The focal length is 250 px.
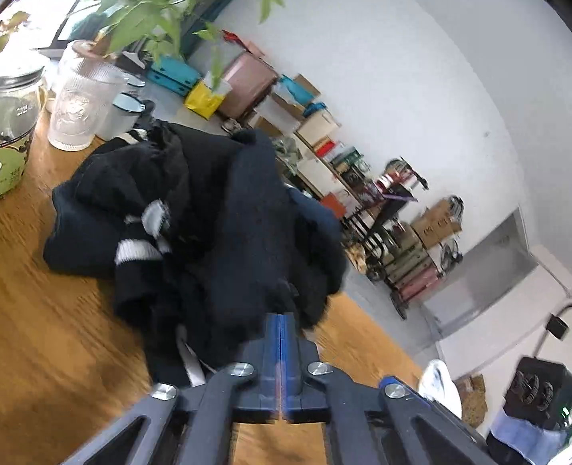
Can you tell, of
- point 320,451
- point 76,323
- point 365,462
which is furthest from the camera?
point 320,451

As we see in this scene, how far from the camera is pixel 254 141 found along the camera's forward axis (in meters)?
0.263

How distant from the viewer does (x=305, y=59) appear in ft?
6.690

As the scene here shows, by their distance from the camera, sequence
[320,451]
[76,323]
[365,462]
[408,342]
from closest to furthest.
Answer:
[365,462], [76,323], [320,451], [408,342]

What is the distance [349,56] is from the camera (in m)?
2.008

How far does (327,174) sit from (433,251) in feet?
5.543

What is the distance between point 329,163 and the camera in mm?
2256

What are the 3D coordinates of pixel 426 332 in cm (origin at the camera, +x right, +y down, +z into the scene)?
(215.8, 145.2, 311.2)

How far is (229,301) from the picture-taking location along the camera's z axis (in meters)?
0.169

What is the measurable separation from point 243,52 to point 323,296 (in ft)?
8.040

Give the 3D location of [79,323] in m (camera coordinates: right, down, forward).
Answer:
(-0.151, 0.062, 0.125)

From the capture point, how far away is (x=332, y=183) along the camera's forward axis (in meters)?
2.236

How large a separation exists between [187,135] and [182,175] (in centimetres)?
6.7

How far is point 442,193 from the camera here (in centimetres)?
255.3

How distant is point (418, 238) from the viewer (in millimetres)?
2543

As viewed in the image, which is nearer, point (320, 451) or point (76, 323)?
point (76, 323)

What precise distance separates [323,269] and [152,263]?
8.13 inches

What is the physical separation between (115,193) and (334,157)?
2236 mm

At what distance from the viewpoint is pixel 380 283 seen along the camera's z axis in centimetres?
258.2

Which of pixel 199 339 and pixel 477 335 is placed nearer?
pixel 199 339

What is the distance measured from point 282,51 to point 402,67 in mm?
1246

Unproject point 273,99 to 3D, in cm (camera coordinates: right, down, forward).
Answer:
(-9.4, -111.0, 185.5)

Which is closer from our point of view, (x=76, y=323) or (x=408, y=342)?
(x=76, y=323)
